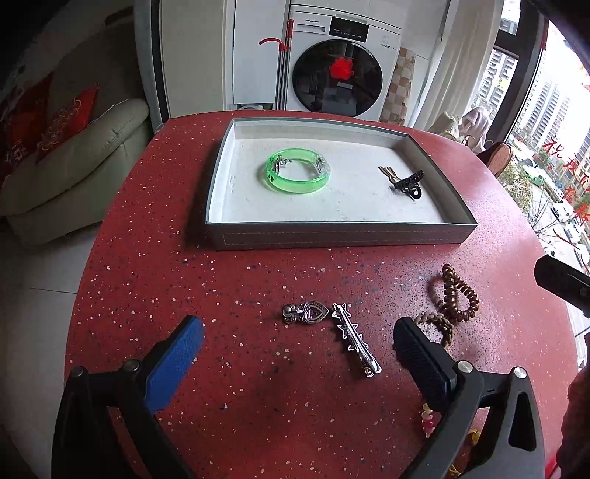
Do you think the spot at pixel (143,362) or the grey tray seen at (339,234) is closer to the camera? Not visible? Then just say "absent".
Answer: The spot at pixel (143,362) is closer.
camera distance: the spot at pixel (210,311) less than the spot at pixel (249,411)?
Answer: No.
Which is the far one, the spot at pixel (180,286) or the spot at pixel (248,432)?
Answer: The spot at pixel (180,286), it's more distant.
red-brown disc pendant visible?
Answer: No.
